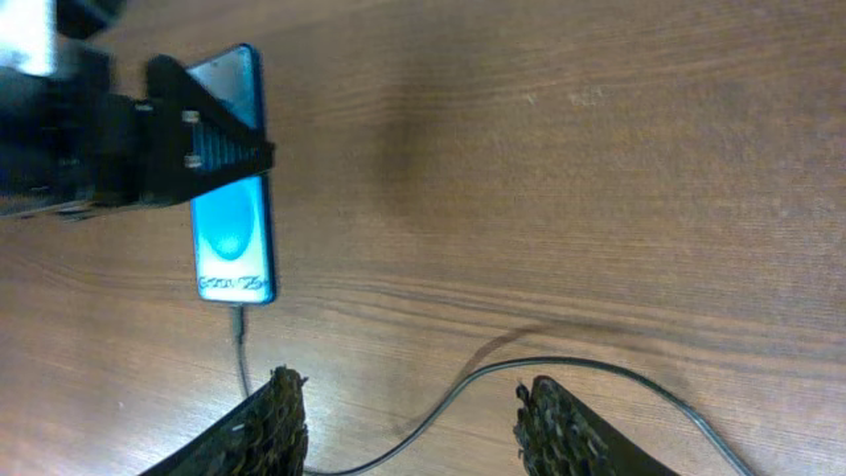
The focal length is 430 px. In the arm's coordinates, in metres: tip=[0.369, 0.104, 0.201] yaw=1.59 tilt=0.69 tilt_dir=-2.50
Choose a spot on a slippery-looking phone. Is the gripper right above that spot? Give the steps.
Slippery-looking phone: pixel (230, 212)
Where the gripper would land: (558, 323)
Offset right in the image ≈ -0.181 m
Offset up in the image ≈ 0.069 m
Image right, in the arm's axes = (cos(yaw), sin(yaw)) = (cos(1.59), sin(1.59)) = (-0.019, 1.000)
Image up, in the arm's axes = (-sin(yaw), cos(yaw)) = (-1.000, -0.019)
Move = offset right · image right + offset up · image up = -0.181 · (-0.019, 1.000) + 0.069 · (-1.000, -0.019) = (-0.066, -0.182) m
Target = tip + move = (0.369, 0.104) + (-0.066, -0.182) = (0.303, -0.078) m
Distance to move = √((-0.066)² + (-0.182)²) = 0.194 m
Lined up (within 0.02 m)? 0.194 ≥ 0.02, so no
